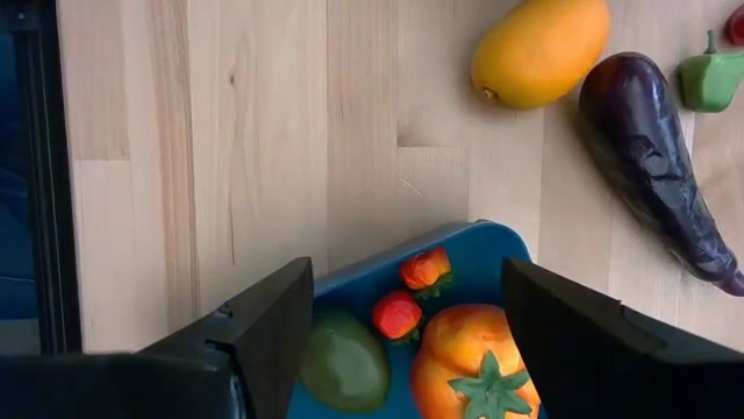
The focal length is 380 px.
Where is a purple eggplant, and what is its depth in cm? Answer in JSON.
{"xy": [657, 163], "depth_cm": 20.3}
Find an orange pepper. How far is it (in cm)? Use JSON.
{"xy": [477, 361], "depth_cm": 19.7}
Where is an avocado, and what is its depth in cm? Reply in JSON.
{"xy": [343, 363], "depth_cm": 21.6}
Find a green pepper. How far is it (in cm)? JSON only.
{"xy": [710, 76], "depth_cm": 21.3}
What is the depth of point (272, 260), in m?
0.263
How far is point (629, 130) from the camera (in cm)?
20.2
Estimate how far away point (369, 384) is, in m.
0.218
